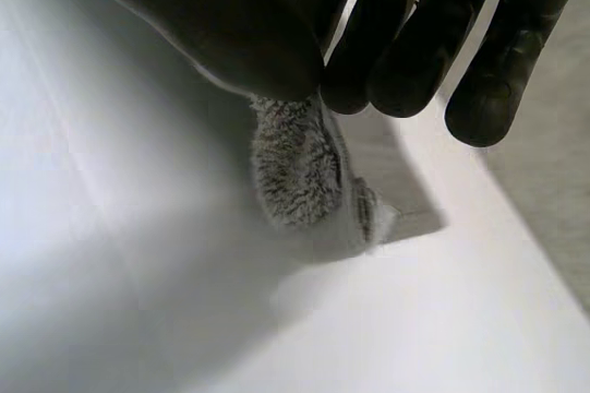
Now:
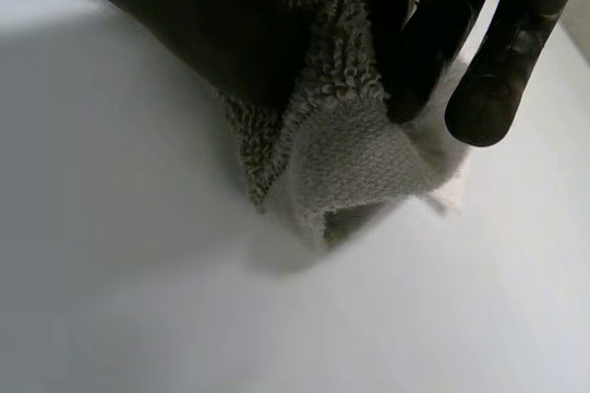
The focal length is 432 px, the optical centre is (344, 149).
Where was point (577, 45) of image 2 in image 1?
[535, 238]
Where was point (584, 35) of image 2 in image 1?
[540, 231]
